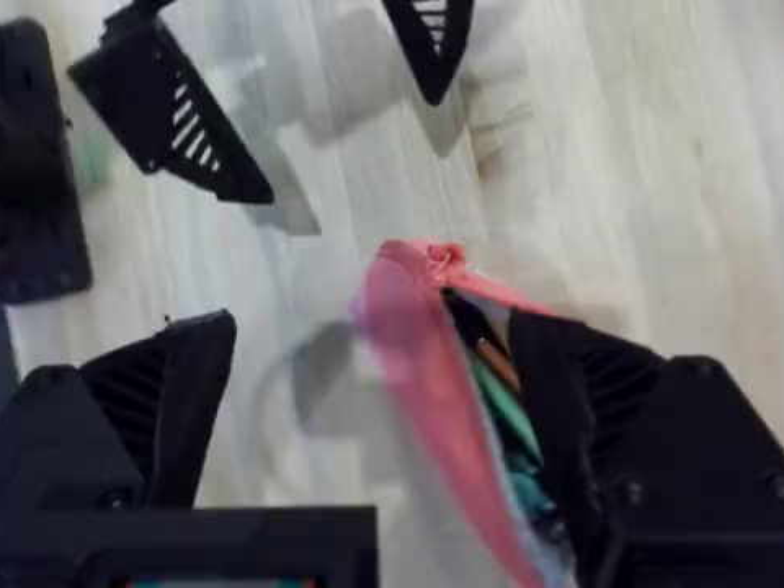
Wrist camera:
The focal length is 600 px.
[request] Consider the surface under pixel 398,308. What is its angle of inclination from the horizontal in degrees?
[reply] 55 degrees
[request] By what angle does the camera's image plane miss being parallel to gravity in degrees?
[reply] 87 degrees
